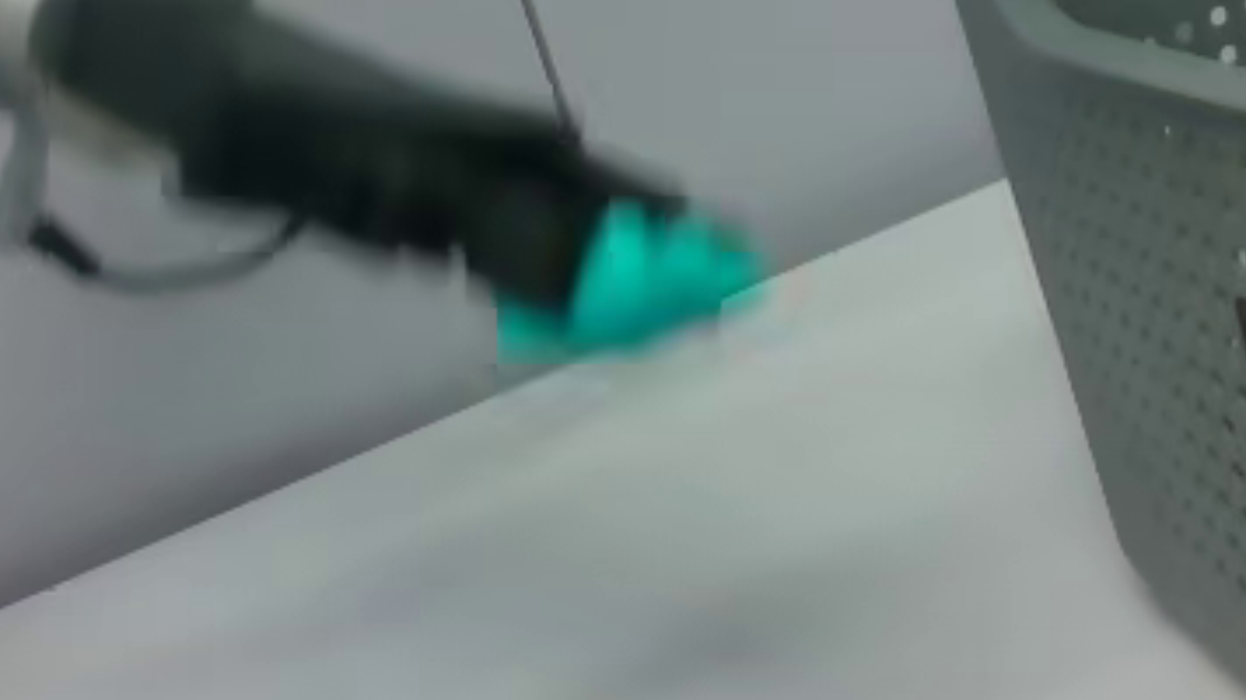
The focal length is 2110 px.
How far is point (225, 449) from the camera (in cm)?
84.6
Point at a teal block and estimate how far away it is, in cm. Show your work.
Position in the image: (621, 274)
Edges: (595, 224), (645, 343)
Apparent size = sqrt((645 - 595)**2 + (343 - 224)**2) = 129 px
Actual size ~ 2.9 cm
Distance from the camera = focal length * actual size / apparent size = 2110 * 2.9 / 129 = 47.4 cm
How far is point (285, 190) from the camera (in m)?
0.491
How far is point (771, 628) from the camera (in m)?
0.580
